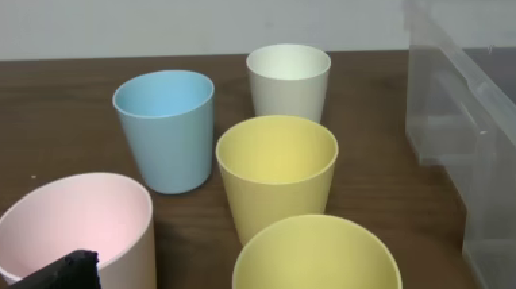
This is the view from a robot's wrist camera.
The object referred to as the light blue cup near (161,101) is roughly 10 cm long.
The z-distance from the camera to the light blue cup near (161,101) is 36 cm.
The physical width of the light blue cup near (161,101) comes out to 7 cm.
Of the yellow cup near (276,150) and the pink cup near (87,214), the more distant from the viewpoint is the yellow cup.
